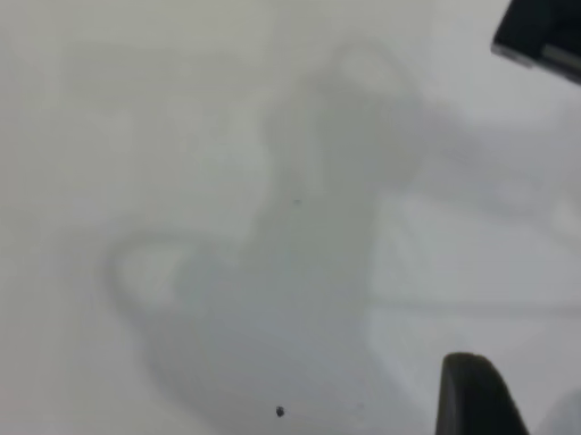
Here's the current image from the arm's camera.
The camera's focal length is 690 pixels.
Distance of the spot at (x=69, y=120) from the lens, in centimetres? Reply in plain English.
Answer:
From where the picture was taken, the spot at (x=69, y=120) is about 34 cm away.
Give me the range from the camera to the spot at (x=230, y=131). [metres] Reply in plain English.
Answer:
The depth of the spot at (x=230, y=131) is 0.37 m.
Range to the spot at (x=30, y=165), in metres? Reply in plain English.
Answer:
The distance from the camera to the spot at (x=30, y=165) is 0.32 m.
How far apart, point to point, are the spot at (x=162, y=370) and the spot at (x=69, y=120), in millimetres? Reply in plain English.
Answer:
Between the spot at (x=162, y=370) and the spot at (x=69, y=120), the distance is 128 mm.
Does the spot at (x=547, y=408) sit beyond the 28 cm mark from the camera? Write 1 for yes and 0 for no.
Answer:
1
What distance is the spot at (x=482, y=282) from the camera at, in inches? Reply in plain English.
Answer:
The distance between the lens and the spot at (x=482, y=282) is 15 in.
